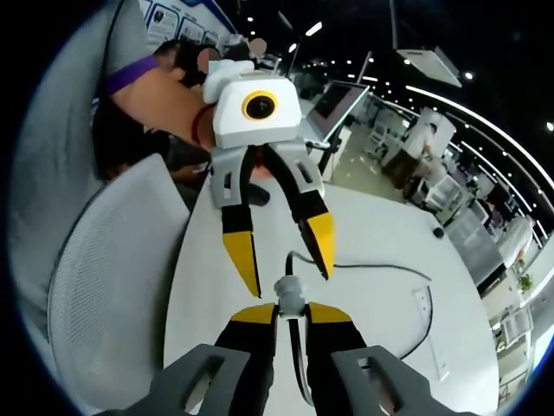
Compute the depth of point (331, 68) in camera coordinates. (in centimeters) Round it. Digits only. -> 361
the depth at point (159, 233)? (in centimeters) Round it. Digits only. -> 29
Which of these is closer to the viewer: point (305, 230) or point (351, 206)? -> point (305, 230)
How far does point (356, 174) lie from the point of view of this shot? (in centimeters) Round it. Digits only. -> 291
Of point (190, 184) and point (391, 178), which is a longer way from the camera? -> point (391, 178)
